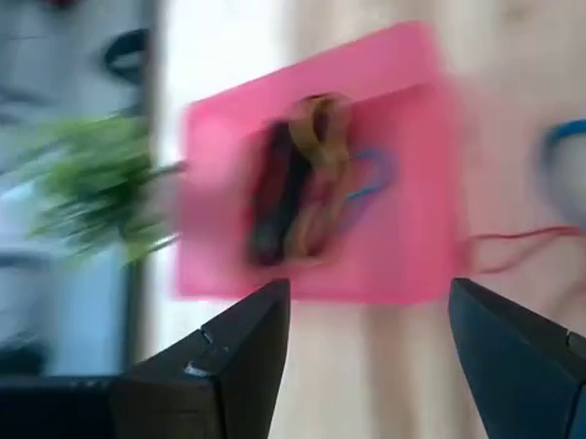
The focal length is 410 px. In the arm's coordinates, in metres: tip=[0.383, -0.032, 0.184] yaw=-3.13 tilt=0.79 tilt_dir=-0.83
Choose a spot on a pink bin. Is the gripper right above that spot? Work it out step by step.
Pink bin: pixel (393, 264)
Spot straight below the gripper: (523, 308)
Offset right in the image ≈ -0.092 m
Offset up in the image ≈ 0.035 m
Image right, in the arm's axes = (cos(yaw), sin(yaw)) = (cos(-3.13), sin(-3.13)) = (-1.000, -0.012)
Image up, in the arm's axes = (-sin(yaw), cos(yaw)) = (0.012, -1.000)
Move = offset right × image right + offset up × image up = -0.092 × (-1.000, -0.012) + 0.035 × (0.012, -1.000) = (0.092, -0.034) m
Target = tip + move = (0.383, -0.032) + (0.092, -0.034) = (0.475, -0.066) m
Length of the move = √(0.092² + (-0.034)²) = 0.098 m
Lined up (within 0.02 m)? 0.098 ≥ 0.02, so no
